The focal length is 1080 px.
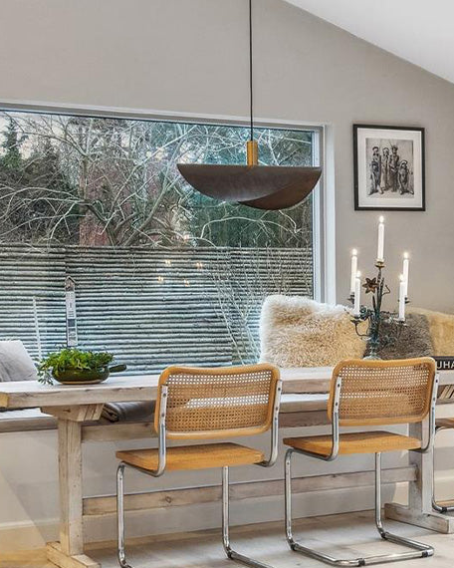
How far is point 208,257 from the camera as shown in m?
5.84

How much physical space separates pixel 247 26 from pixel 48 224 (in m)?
1.53

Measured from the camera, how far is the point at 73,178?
551 cm

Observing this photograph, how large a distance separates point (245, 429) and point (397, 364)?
772mm

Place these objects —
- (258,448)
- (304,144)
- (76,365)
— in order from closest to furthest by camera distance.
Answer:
(76,365)
(258,448)
(304,144)

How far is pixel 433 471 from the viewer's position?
5.36 metres

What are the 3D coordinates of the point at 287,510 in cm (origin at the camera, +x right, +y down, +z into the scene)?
(26, 98, 465)

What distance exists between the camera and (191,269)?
228 inches

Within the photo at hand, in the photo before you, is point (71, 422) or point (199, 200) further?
point (199, 200)

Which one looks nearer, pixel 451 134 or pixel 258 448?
pixel 258 448

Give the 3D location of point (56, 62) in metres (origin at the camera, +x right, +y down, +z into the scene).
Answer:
(-0.84, -1.09, 5.30)

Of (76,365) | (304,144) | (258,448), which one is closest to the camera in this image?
(76,365)

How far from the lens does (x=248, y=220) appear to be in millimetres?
5955

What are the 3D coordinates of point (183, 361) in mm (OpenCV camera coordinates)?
(-231, 411, 5754)

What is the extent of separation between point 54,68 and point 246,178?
154 centimetres

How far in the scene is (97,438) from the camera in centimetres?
442

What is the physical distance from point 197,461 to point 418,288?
8.42 ft

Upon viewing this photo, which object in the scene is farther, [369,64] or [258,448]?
[369,64]

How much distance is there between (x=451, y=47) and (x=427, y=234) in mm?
1097

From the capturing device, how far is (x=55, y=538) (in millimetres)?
4708

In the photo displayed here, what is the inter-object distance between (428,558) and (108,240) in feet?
7.47

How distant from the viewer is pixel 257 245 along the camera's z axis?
5.98 m

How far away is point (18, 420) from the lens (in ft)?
15.2
